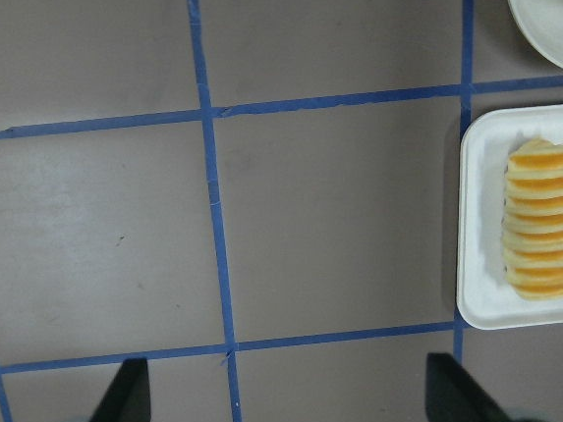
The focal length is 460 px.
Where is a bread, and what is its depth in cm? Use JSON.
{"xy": [534, 203], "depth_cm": 40.3}
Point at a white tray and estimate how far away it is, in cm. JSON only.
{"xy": [489, 304], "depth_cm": 46.6}
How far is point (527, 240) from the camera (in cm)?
41.4
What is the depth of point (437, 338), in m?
0.478
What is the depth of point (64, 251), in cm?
44.3
